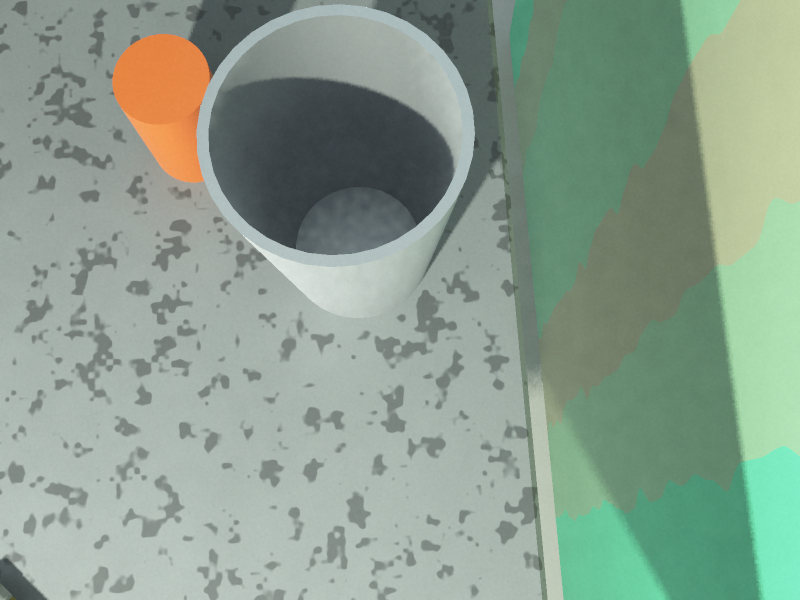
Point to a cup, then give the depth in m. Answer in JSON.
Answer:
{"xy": [338, 151], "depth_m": 0.361}

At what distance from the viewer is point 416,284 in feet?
1.208

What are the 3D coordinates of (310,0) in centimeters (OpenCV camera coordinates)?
(-3.3, -11.0, 40.9)

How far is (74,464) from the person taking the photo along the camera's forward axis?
1.223 ft

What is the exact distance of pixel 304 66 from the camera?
30.7cm

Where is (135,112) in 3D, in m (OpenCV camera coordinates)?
(-0.081, -0.058, 0.342)

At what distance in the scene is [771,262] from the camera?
46.7cm

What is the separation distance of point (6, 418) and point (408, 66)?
187mm

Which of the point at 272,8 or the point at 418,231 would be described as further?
the point at 272,8

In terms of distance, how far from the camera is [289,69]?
305 millimetres

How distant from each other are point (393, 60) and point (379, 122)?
1.58 inches

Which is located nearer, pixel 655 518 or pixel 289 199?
pixel 289 199

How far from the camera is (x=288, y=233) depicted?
372mm

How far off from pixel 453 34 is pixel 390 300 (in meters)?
0.110

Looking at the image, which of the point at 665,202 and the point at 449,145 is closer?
the point at 449,145

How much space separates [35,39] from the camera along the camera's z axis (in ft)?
1.336

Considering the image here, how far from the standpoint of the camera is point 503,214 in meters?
0.389

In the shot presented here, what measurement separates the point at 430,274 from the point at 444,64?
0.114 meters
